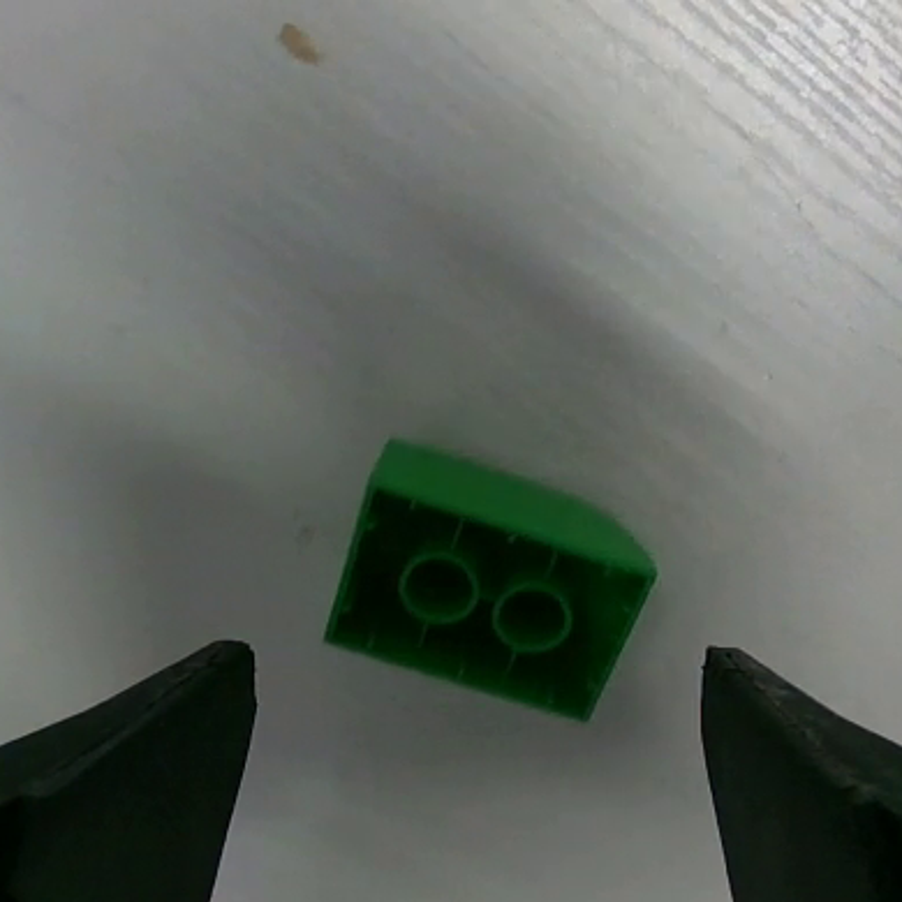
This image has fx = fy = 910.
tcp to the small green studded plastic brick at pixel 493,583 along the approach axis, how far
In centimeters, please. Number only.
1.1
